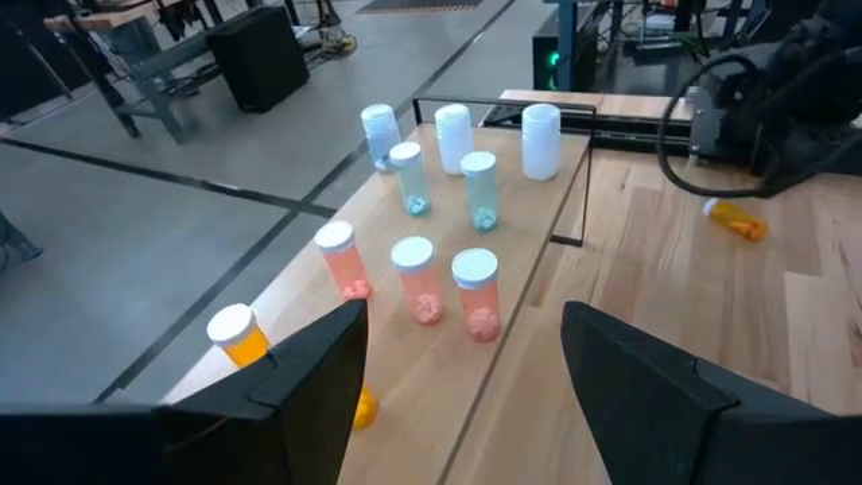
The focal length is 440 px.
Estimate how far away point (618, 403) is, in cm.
8.2
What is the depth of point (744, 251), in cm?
48.4
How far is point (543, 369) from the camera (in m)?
0.423
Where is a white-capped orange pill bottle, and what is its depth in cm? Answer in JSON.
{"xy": [235, 332], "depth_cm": 24.5}
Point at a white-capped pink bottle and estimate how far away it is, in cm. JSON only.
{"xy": [474, 263], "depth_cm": 25.0}
